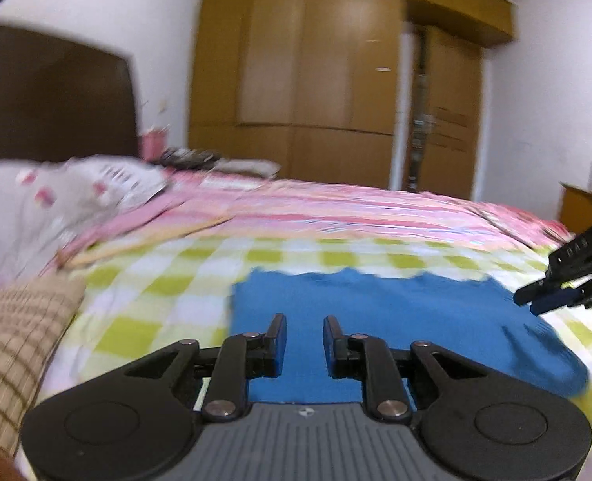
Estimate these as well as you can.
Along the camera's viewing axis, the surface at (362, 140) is 218.1 centimetres out.
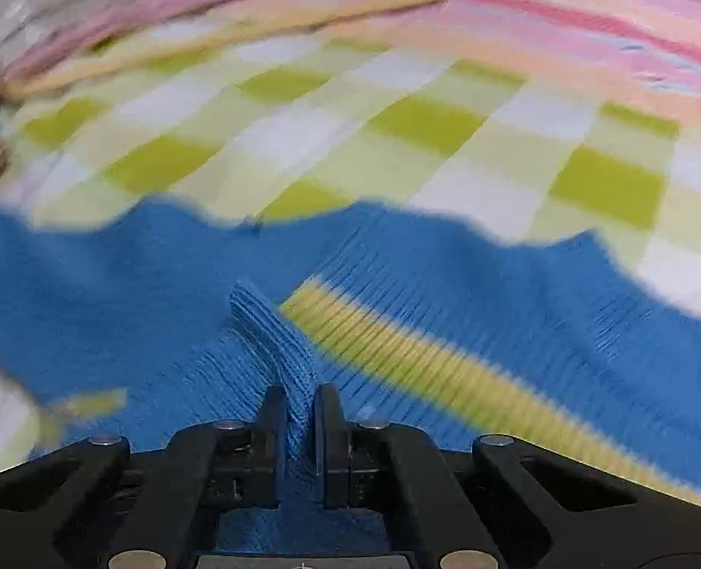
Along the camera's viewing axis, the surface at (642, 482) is 16.2 centimetres out.
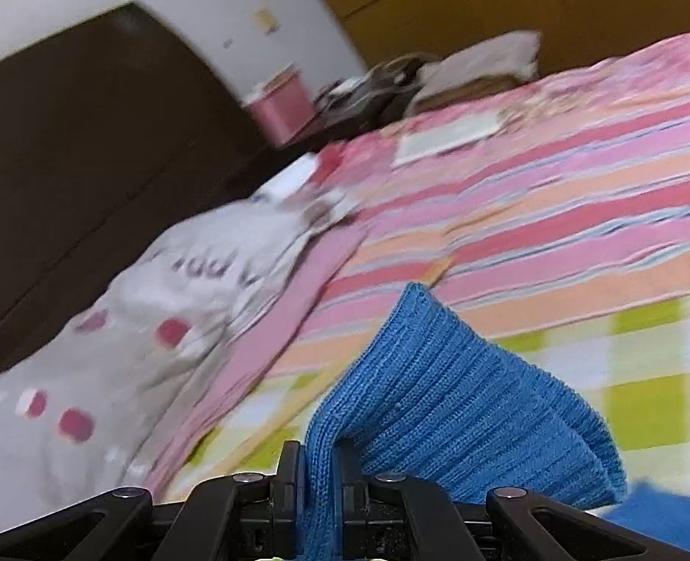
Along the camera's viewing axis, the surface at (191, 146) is 118.5 centimetres out.
